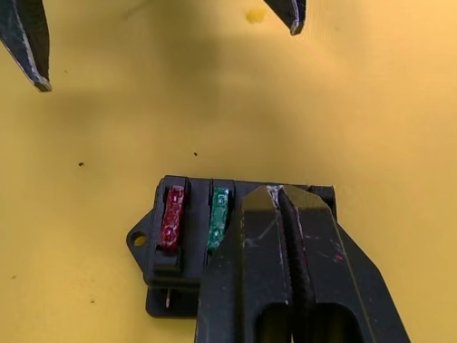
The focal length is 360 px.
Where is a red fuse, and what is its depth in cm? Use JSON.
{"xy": [175, 200], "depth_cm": 13.1}
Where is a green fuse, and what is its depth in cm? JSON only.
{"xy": [219, 211], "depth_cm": 13.1}
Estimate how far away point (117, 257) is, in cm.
14.1
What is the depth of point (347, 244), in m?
0.070
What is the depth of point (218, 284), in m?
0.063
